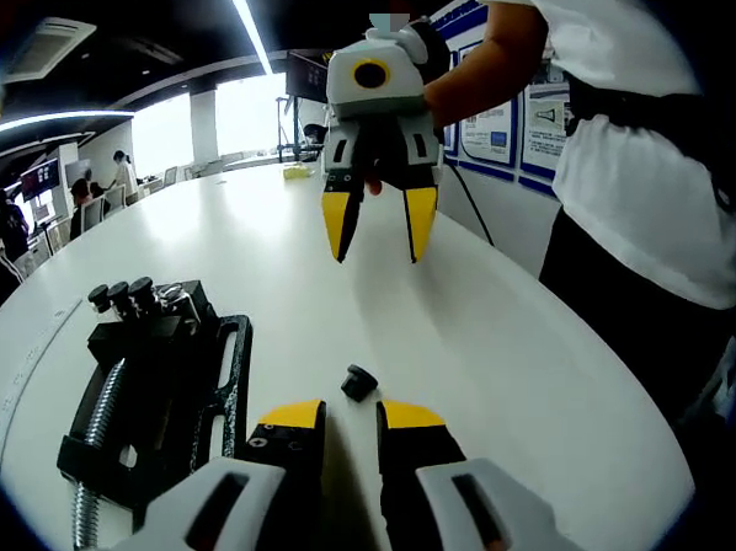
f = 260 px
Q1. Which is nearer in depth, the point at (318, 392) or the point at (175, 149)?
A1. Closer: the point at (318, 392)

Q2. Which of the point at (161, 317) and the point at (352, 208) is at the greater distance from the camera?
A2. The point at (352, 208) is further.

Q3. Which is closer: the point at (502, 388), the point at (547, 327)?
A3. The point at (502, 388), by the look of it.

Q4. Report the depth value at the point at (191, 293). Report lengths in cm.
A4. 13.6 cm from the camera.

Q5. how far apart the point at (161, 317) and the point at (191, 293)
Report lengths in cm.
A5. About 2.7 cm apart.

